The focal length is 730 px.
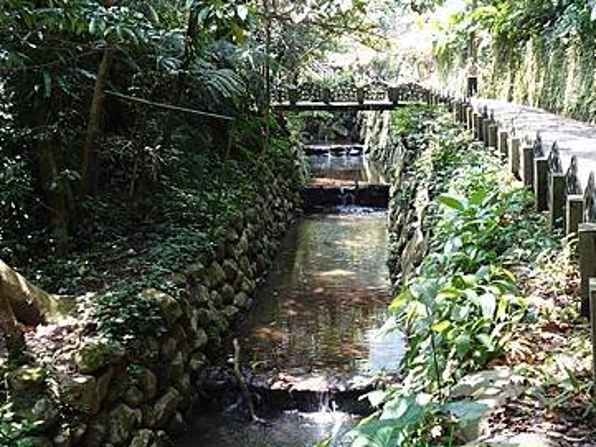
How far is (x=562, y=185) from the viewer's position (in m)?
5.81

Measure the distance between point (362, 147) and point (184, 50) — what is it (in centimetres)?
2334

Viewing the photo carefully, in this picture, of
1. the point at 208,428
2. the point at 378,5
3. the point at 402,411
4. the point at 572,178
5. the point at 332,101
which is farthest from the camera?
the point at 332,101

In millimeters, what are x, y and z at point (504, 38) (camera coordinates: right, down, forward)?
(6507, -5832, 22618)

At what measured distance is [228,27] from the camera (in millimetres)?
6042

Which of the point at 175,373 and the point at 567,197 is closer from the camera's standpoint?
the point at 567,197

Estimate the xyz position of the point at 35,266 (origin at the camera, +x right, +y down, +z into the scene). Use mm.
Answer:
(-2936, 482, 8485)

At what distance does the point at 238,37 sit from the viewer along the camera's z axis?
20.0ft

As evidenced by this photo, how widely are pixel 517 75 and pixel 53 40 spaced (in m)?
19.1

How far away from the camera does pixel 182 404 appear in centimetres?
796

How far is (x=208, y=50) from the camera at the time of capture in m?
11.7

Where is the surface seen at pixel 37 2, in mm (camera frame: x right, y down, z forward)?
(-2543, -2168, 7383)

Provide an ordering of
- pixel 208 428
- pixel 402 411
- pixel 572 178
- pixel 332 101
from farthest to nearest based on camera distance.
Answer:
pixel 332 101 → pixel 208 428 → pixel 572 178 → pixel 402 411

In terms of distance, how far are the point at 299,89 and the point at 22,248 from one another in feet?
40.0

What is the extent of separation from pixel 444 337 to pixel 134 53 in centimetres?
679

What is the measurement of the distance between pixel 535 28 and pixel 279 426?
1476 cm

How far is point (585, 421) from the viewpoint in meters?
3.22

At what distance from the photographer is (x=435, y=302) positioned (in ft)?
13.5

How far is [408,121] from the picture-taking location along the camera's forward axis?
61.6ft

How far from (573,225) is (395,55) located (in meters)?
36.9

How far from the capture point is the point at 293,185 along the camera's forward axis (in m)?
18.7

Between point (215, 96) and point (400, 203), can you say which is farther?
point (400, 203)

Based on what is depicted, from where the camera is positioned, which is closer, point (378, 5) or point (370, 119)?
point (378, 5)
